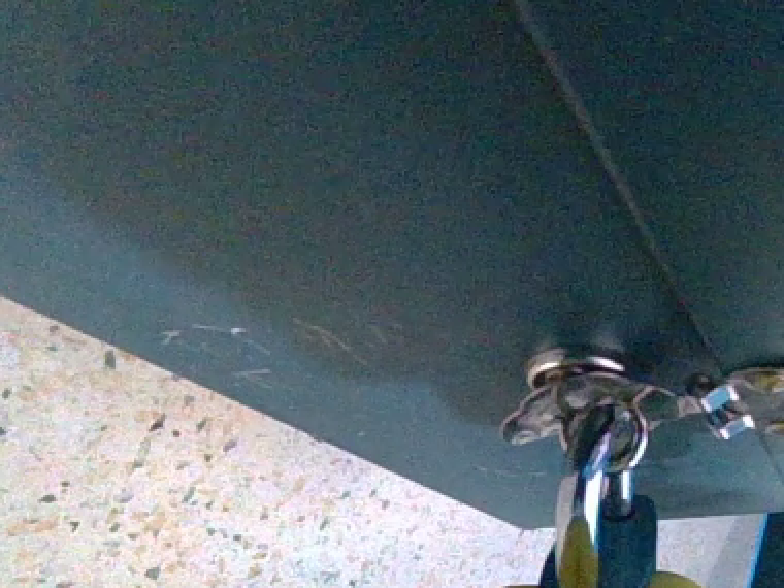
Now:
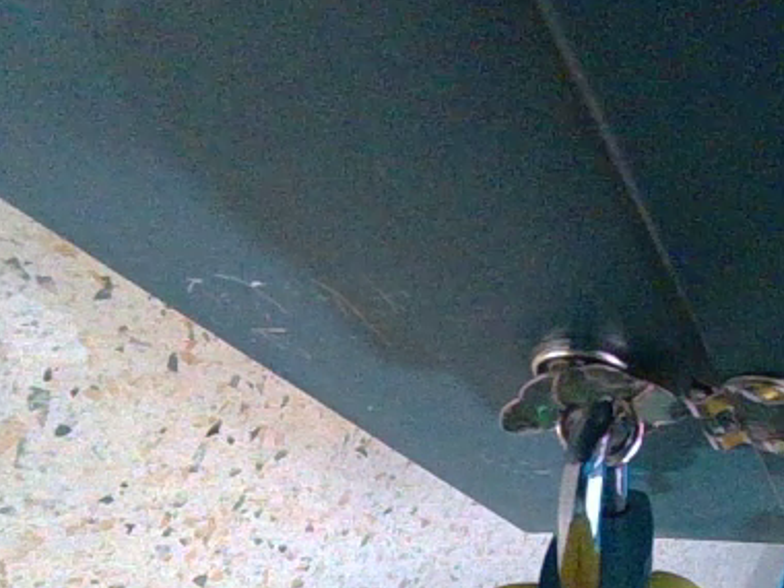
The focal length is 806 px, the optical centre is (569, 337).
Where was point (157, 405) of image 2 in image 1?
[96, 402]
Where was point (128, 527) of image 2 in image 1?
[73, 524]
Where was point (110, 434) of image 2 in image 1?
[47, 434]
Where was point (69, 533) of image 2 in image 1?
[10, 534]
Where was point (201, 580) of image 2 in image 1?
[153, 573]
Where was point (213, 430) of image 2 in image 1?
[157, 424]
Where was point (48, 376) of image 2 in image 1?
out of view
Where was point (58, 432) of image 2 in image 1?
out of view
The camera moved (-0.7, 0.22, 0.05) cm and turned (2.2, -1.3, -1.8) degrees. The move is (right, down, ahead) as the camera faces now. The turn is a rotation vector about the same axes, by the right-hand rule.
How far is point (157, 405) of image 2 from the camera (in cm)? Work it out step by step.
Match in image 1: (96, 402)
Lens distortion: small
Corrected for the turn = (96, 402) rotated by (-2.2, 1.3, 1.8) degrees = (116, 418)
Shift in x = 116 - 157 = -41 px
Pixels from centre = 116 - 569 = -453 px
Depth = (focal length * move right - pixels from centre * move ahead) / shift = (806 * (-0.7) - (-453) * 0.05) / (-41) = (-564.2 - (-22.65)) / (-41) = -541.55 / (-41) = 13.2 cm
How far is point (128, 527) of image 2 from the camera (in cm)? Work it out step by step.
Match in image 1: (73, 524)
Lens distortion: small
Corrected for the turn = (73, 524) rotated by (-2.2, 1.3, 1.8) degrees = (87, 539)
Shift in x = 87 - 128 = -41 px
Pixels from centre = 87 - 569 = -482 px
Depth = (focal length * move right - pixels from centre * move ahead) / shift = (806 * (-0.7) - (-482) * 0.05) / (-41) = (-564.2 - (-24.1)) / (-41) = -540.1 / (-41) = 13.2 cm
